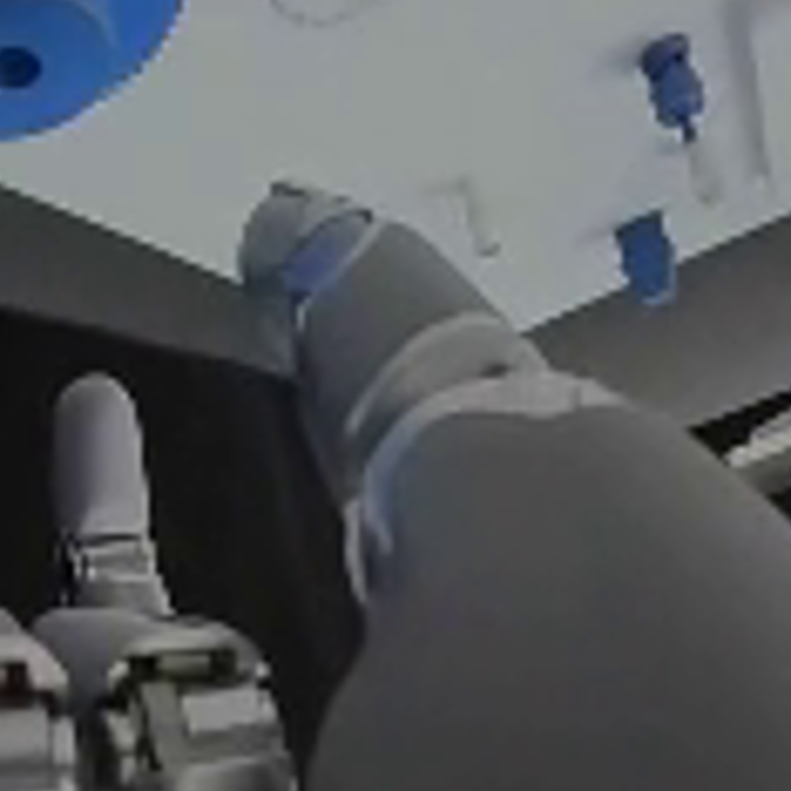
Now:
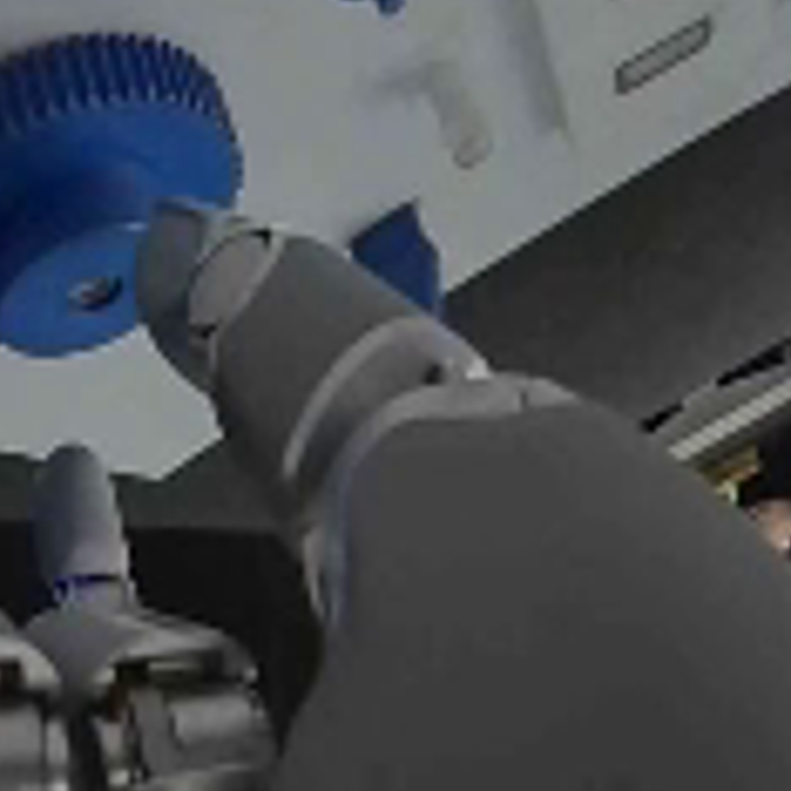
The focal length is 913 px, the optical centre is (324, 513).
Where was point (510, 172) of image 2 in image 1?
[731, 202]
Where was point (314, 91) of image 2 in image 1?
[615, 148]
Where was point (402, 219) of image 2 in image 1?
[650, 222]
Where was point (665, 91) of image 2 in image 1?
out of view
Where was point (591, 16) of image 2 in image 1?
out of view
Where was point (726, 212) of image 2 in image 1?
out of view
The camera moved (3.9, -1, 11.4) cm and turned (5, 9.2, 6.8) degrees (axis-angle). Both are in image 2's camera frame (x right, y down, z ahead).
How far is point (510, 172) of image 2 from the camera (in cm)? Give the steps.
Match in image 1: (731, 202)
Lens distortion: too large to triangulate
Depth ≈ 21.9 cm
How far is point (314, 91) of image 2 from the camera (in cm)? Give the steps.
Match in image 1: (615, 148)
Lens distortion: too large to triangulate
Depth ≈ 16.0 cm
